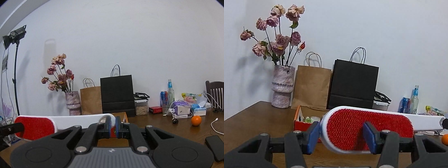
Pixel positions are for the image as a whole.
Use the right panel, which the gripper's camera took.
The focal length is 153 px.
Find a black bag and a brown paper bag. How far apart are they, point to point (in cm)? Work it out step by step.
Black bag: pixel (353, 84), depth ≈ 85.7 cm
Brown paper bag: pixel (310, 86), depth ≈ 87.3 cm
Difference across the image ≈ 24.8 cm
Depth difference = 87.3 - 85.7 = 1.6 cm
Distance = √(difference across the image² + depth difference²) = √(24.8² + 1.6²) = 24.9 cm
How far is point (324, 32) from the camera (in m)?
0.91
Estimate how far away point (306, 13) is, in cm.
88.2
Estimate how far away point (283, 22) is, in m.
0.87
